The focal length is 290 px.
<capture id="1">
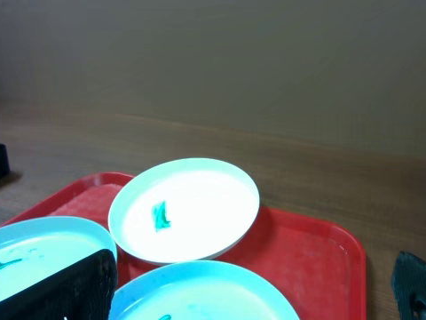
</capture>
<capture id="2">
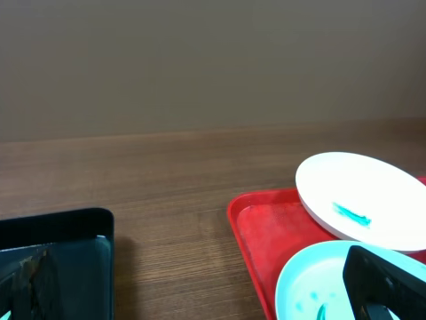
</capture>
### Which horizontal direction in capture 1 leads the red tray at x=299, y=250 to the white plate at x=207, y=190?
left

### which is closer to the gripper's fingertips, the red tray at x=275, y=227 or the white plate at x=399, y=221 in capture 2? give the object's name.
the red tray

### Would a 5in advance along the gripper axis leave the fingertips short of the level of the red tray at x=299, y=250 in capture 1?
yep

